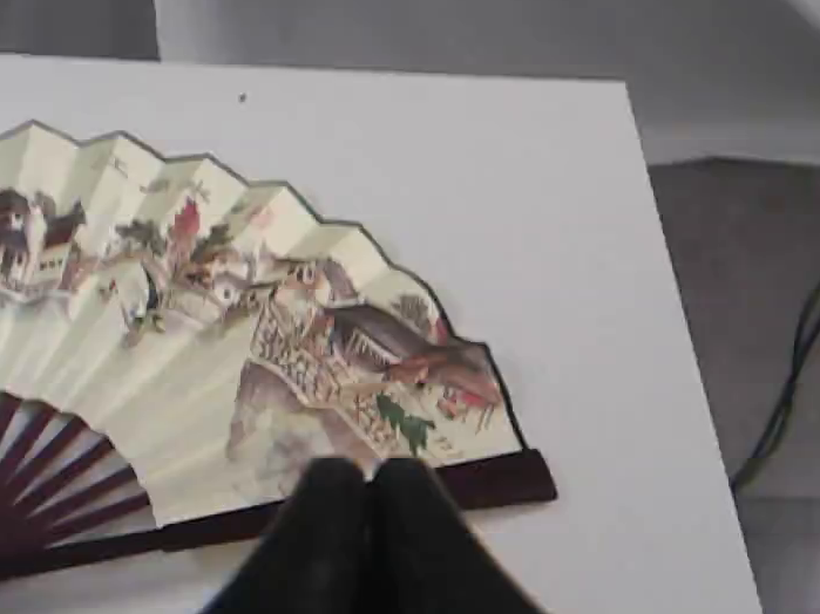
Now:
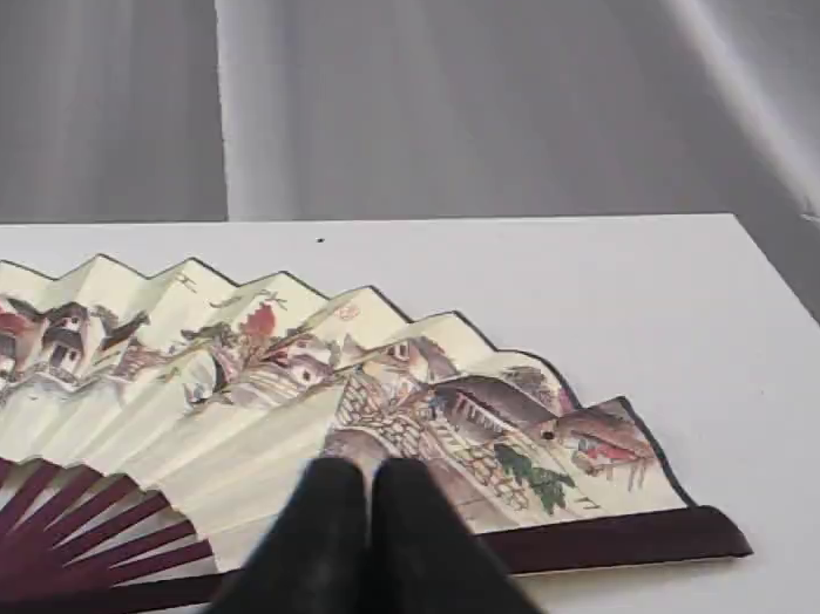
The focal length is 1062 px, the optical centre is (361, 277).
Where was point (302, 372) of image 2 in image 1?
[222, 290]
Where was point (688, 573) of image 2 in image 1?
[509, 514]
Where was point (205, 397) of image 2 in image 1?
[140, 317]
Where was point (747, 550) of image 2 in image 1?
[555, 494]
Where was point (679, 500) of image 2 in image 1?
[516, 443]
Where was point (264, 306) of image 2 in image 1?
[190, 202]
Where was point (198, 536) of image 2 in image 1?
[139, 484]
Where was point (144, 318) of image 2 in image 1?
[82, 213]
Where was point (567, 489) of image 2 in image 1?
[429, 431]
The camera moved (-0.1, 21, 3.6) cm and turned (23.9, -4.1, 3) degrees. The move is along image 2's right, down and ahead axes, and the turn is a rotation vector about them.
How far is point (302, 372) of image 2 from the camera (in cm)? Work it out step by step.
Match in image 1: (222, 290)
Lens distortion: small
With the camera's turn undone = (222, 290) rotated by (-23.9, 4.1, -3) degrees = (303, 768)
Disparity in y = 768 − 372 = 396 px
Pixels from centre = 768 − 277 = 491 px
Depth = (focal length × move down − pixels from centre × move ahead) ÷ disparity = (1062 × 21 − 491 × 3.6) ÷ 396 = (22302 − 1767.6) ÷ 396 = 20534.4 ÷ 396 = 51.9 cm
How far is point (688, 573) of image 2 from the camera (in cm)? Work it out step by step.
Match in image 1: (509, 514)
Lens distortion: small
With the camera's turn undone = (509, 514) rotated by (-23.9, 4.1, -3) degrees = (658, 1057)
Disparity in y = 1057 − 573 = 484 px
Pixels from centre = 1057 − 277 = 780 px
Depth = (focal length × move down − pixels from centre × move ahead) ÷ disparity = (1062 × 21 − 780 × 3.6) ÷ 484 = (22302 − 2808) ÷ 484 = 19494 ÷ 484 = 40.3 cm
